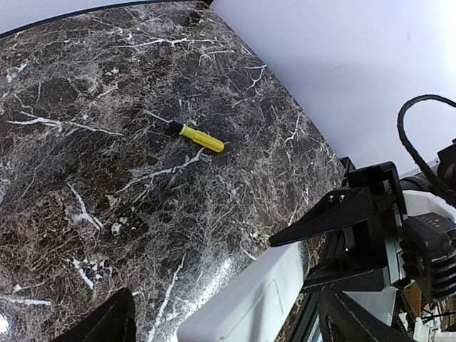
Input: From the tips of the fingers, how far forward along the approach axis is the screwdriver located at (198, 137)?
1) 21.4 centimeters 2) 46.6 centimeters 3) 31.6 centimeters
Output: 3
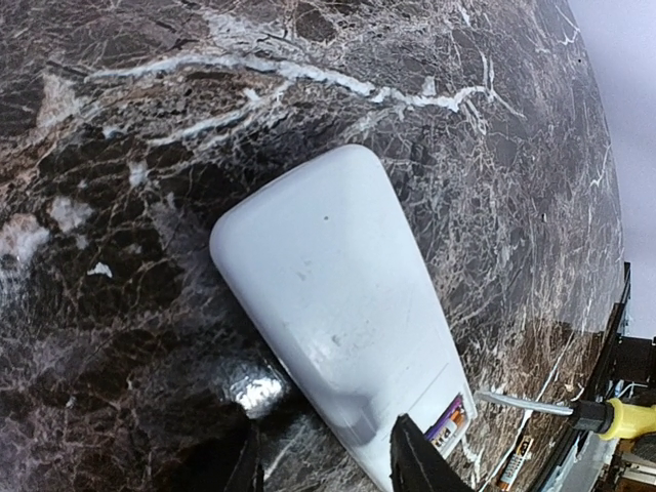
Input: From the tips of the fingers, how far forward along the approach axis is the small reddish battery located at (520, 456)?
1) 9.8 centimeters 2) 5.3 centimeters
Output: 2
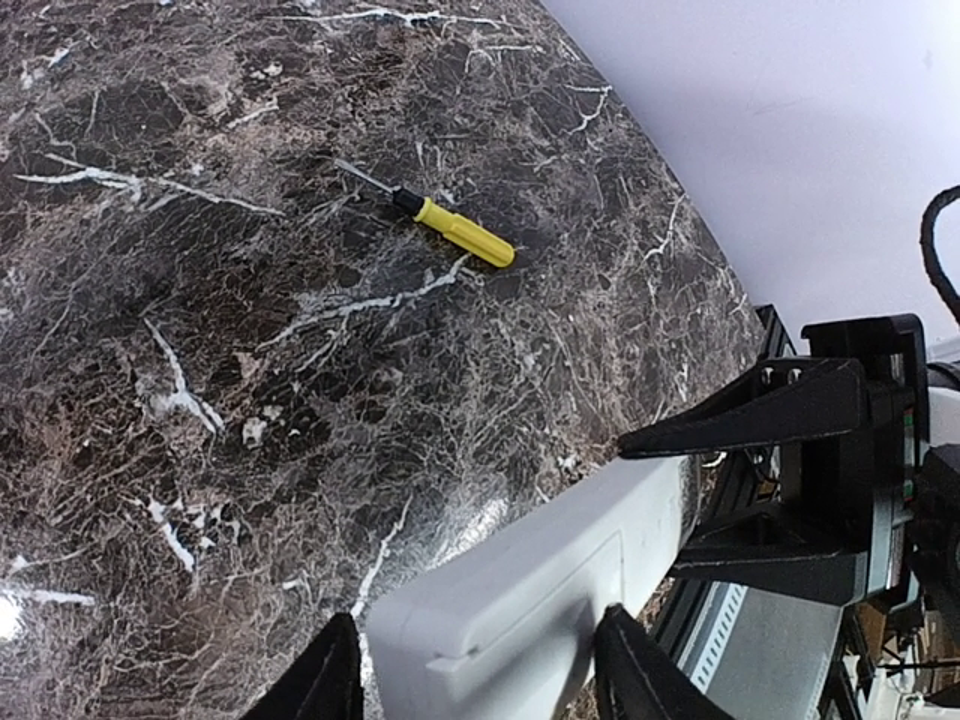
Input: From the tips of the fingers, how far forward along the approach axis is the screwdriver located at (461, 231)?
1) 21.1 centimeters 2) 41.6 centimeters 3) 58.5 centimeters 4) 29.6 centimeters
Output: 4
